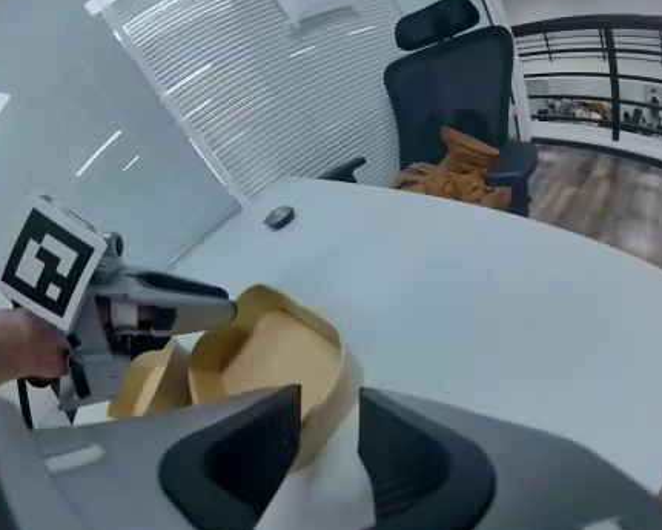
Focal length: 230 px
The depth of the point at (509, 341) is 0.116 metres.
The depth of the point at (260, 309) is 0.247 metres.
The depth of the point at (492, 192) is 0.565 metres.
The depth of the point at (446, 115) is 0.687 metres.
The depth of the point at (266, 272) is 0.347 metres.
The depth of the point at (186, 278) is 0.230 metres.
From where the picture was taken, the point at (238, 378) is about 0.194 metres away.
